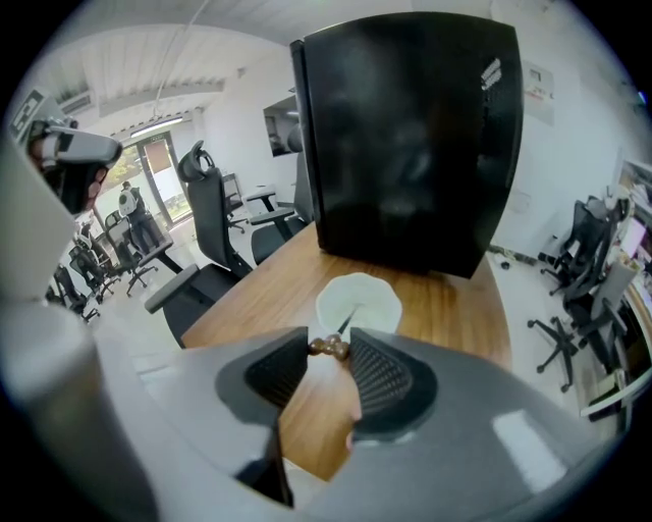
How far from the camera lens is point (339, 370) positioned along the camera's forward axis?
19.0 cm

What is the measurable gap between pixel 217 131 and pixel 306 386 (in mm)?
4533

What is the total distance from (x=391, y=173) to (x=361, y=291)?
0.637ft

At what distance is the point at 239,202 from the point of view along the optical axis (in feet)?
8.042

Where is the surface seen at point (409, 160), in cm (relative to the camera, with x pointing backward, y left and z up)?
(-19.8, -12.4, 14.4)

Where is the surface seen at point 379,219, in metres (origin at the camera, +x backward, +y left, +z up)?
(-0.283, -0.098, 0.067)

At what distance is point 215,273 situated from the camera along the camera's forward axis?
79.9 cm

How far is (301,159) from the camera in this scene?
105.1cm

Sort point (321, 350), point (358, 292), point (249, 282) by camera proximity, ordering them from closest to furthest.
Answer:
point (321, 350), point (358, 292), point (249, 282)

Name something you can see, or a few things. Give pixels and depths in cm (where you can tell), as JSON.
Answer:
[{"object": "spoon", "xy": [344, 325]}, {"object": "white cup", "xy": [359, 305], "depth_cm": 22.7}, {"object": "desk", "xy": [453, 307], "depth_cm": 23.8}]

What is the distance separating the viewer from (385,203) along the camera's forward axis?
0.848 feet

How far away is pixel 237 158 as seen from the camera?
266.4 centimetres

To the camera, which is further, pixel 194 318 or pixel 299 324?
pixel 194 318

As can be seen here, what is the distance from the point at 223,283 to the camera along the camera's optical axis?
28.68 inches

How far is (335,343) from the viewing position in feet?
0.360

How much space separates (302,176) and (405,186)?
1012mm

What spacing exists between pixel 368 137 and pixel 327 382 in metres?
0.373

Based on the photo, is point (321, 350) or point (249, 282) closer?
point (321, 350)
